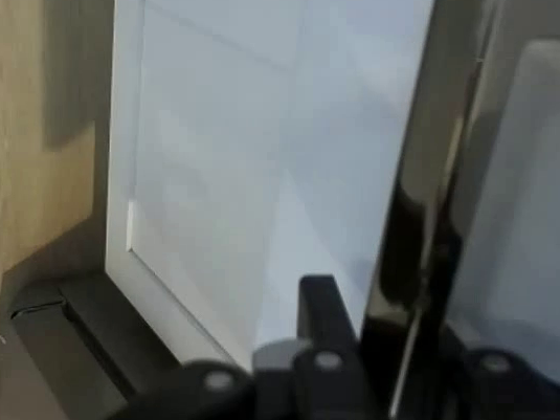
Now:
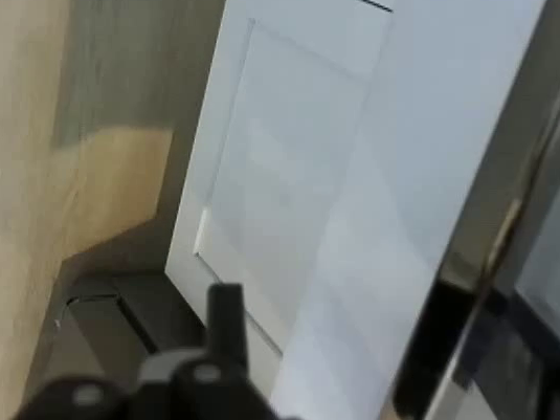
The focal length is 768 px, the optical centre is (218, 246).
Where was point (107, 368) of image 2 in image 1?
[50, 380]
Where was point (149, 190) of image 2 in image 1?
[80, 187]
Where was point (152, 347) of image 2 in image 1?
[103, 352]
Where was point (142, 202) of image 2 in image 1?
[76, 201]
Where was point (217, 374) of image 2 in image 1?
on the gripper
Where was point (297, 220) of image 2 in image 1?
[215, 204]
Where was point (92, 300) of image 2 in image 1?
[37, 310]
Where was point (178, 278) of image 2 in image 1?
[117, 276]
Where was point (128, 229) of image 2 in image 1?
[66, 231]
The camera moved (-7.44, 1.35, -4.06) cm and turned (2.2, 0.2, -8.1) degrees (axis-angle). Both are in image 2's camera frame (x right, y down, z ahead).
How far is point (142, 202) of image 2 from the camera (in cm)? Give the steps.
Match in image 1: (76, 201)
Lens distortion: small
Corrected for the turn = (76, 201) rotated by (-2.2, -0.2, 8.1) degrees = (79, 211)
Disparity in x = 79 − 142 = -63 px
Pixels from centre = 79 − 218 = -139 px
Depth = (focal length × move right − pixels from centre × move ahead) / disparity = (768 × (-7.44) − (-139) × (-4.06)) / (-63) = (-5713.92 − 564.34) / (-63) = -6278.26 / (-63) = 99.7 cm
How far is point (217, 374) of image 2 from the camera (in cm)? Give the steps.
Match in image 1: it moves with the camera, so can't triangulate
Estimated depth ≈ 12.4 cm
